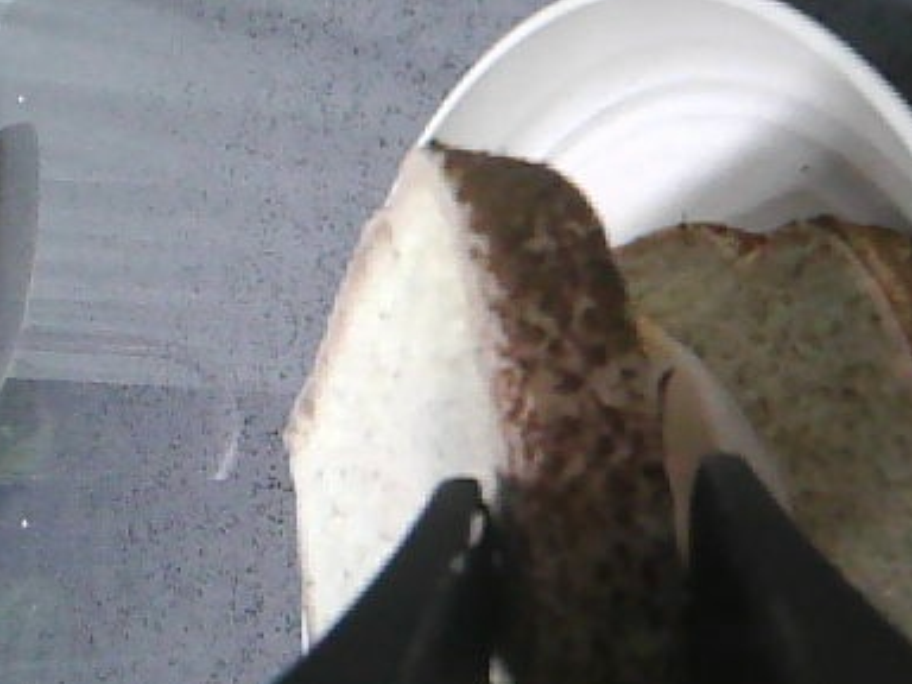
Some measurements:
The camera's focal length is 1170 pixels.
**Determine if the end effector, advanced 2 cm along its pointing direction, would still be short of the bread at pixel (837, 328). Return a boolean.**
true

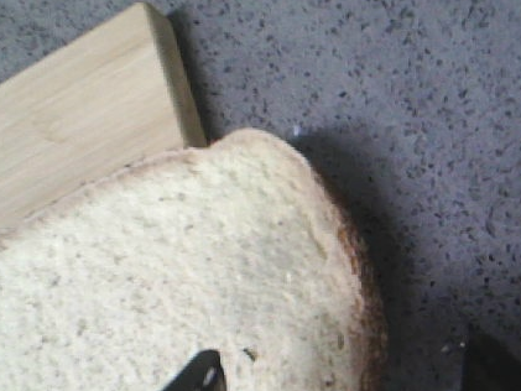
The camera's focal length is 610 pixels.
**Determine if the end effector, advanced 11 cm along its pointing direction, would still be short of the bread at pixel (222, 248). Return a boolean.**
false

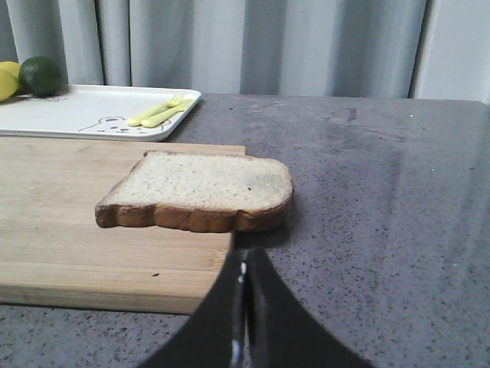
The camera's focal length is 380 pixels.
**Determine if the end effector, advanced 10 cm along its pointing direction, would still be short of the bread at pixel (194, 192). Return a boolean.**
true

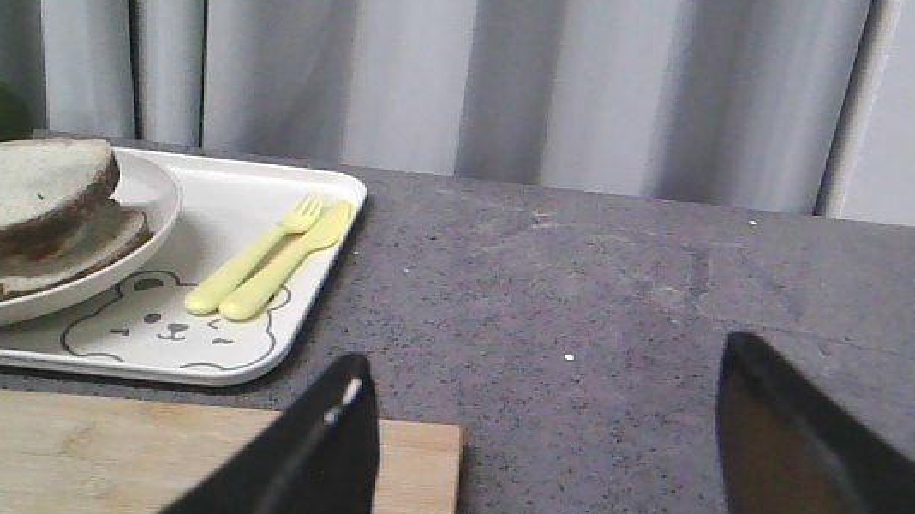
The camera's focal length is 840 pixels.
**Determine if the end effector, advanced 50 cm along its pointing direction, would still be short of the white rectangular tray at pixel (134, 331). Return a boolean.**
false

